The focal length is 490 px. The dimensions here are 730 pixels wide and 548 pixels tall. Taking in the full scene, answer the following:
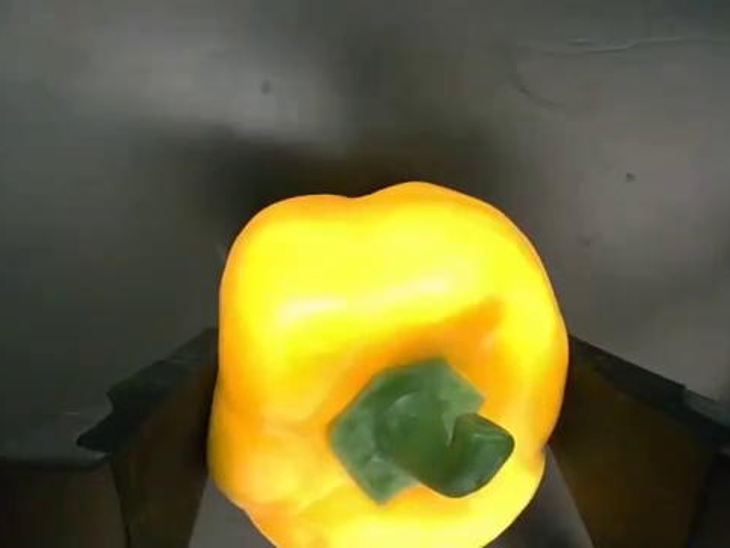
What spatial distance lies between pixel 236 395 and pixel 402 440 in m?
0.029

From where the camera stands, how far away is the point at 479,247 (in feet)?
0.283

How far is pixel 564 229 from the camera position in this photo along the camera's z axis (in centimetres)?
16.0

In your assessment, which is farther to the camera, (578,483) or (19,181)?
(19,181)

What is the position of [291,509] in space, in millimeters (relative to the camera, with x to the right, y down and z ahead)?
(-13, 43, 90)

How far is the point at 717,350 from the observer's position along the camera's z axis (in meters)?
0.177

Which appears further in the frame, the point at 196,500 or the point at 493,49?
the point at 493,49

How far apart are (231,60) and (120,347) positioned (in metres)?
0.110

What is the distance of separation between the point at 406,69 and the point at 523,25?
0.034m

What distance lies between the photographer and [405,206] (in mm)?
93

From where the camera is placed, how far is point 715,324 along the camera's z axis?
0.567ft

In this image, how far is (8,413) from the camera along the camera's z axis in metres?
0.193

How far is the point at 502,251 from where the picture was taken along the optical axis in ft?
0.286

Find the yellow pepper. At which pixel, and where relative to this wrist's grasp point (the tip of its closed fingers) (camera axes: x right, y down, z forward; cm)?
(384, 358), offset (-0.3, -0.4, -2.6)

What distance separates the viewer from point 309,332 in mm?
80

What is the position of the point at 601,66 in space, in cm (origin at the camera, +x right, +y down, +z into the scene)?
(6.7, -5.9, 14.2)

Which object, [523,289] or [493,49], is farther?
[493,49]

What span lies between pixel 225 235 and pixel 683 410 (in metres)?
0.132
